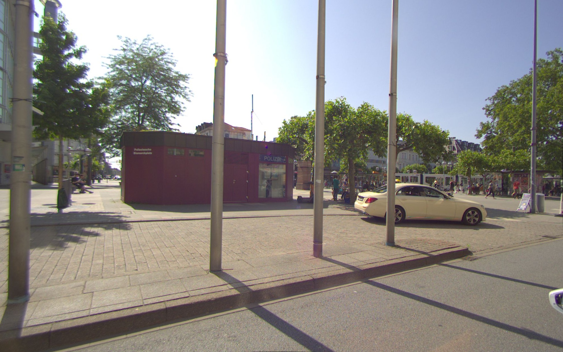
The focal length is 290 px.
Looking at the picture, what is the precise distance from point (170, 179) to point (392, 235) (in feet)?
33.4

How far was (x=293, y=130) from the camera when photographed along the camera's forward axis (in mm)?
19784

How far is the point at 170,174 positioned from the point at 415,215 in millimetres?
10713

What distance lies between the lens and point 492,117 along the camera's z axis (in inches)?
1720

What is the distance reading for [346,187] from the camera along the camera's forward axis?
19.3m

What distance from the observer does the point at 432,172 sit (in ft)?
192

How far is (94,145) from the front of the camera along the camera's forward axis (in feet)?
127

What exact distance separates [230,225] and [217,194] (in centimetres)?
431

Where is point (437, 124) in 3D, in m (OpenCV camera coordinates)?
(10.03, -3.37, 18.89)

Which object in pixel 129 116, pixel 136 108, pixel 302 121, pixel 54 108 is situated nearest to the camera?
pixel 54 108

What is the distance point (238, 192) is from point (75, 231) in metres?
8.98

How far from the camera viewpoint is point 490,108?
4331 cm

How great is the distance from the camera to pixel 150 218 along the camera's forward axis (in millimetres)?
8991

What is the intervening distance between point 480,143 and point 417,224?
143ft

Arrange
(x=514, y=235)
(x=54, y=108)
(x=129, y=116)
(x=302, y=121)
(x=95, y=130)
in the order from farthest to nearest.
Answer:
(x=129, y=116)
(x=302, y=121)
(x=95, y=130)
(x=54, y=108)
(x=514, y=235)

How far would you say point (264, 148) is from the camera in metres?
16.3

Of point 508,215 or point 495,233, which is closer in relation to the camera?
point 495,233

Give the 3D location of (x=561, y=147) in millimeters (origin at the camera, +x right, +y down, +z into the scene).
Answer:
(33968, -3637, 35234)

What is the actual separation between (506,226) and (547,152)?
4235cm

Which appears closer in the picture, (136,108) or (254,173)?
(254,173)

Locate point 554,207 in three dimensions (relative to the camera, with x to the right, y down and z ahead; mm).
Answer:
(15976, 1663, 17022)

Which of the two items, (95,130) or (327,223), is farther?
(95,130)

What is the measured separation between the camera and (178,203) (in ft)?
43.3
